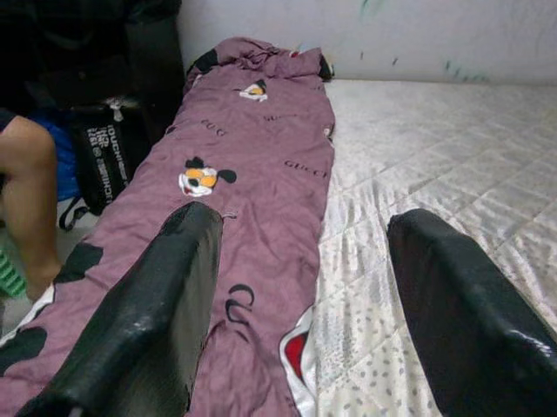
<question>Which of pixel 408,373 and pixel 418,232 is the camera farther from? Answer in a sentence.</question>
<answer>Pixel 408,373 lies farther out.</answer>
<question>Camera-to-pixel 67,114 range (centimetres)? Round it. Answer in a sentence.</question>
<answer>That's 111 centimetres.</answer>
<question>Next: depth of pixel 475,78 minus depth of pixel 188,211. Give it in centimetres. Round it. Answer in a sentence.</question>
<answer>Pixel 475,78 is farther by 117 centimetres.</answer>
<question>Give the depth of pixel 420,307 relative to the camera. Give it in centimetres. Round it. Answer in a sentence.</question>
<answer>The depth is 8 centimetres.</answer>
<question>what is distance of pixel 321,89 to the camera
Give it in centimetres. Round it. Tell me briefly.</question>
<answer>Roughly 112 centimetres.</answer>
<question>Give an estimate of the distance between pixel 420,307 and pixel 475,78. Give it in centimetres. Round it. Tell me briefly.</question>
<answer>144 centimetres or so.</answer>
